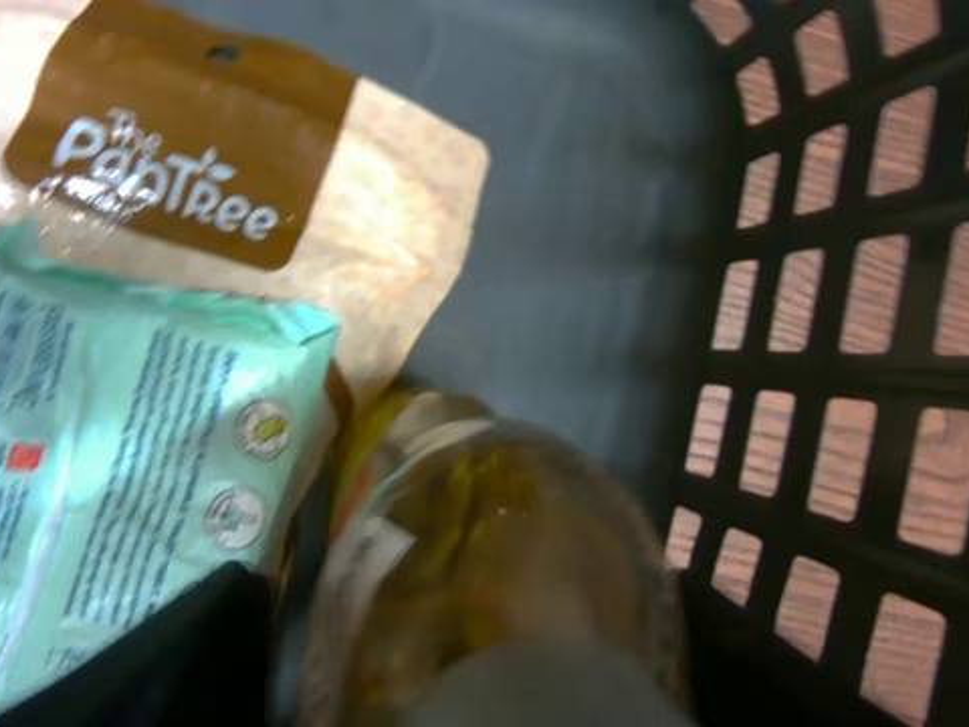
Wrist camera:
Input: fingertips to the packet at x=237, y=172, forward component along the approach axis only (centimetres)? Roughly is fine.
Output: about 10 centimetres
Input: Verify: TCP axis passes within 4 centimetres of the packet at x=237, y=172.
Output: no
